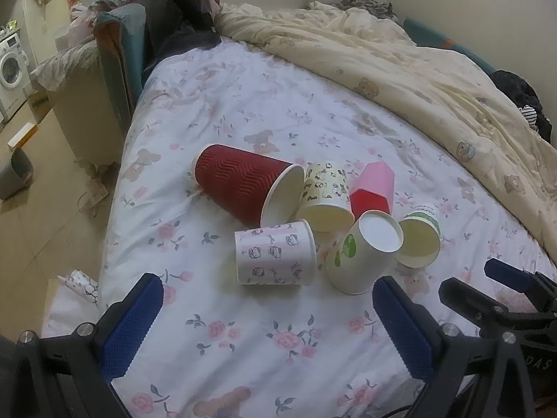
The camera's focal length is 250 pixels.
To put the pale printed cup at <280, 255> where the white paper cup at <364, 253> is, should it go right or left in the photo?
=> right
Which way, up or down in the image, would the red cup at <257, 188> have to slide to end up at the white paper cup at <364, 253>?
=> down
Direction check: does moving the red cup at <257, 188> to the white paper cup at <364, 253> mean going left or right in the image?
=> right
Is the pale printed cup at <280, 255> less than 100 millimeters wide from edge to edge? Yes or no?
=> yes
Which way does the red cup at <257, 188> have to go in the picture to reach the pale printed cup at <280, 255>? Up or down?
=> down
